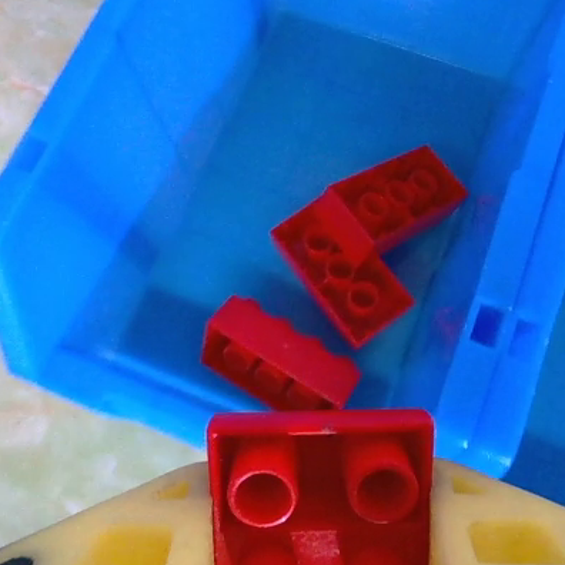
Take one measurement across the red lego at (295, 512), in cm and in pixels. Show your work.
True size: about 2.9 cm
Edges: (213, 512), (430, 512)
Size in the image = 430 - 213 = 217 px
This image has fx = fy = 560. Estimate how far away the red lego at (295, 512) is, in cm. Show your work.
Depth = focal length * true size / size in the image = 560 * 2.9 / 217 = 7.5 cm
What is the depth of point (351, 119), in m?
0.287
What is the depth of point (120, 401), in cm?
19.9
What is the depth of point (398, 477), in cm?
7.6
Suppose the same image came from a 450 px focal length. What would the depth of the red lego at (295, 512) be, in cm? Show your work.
Depth = focal length * true size / size in the image = 450 * 2.9 / 217 = 6.0 cm
